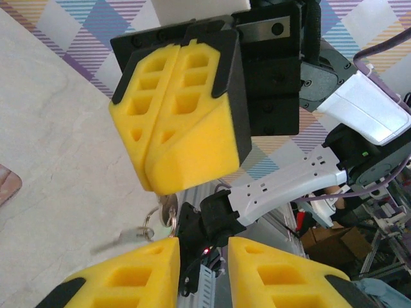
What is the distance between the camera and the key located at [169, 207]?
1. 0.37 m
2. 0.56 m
2. 0.56 m
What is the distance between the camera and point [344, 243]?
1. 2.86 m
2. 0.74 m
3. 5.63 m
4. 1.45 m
1. 2.86 m
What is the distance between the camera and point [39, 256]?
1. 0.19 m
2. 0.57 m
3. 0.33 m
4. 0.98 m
3. 0.33 m
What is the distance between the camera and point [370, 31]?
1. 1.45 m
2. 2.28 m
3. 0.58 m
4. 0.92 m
3. 0.58 m
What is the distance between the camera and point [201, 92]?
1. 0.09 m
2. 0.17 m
1. 0.09 m
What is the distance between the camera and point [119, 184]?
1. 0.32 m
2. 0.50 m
2. 0.50 m
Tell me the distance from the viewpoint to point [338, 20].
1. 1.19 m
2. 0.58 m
2. 0.58 m
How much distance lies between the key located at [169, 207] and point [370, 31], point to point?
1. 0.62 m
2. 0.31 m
1. 0.62 m
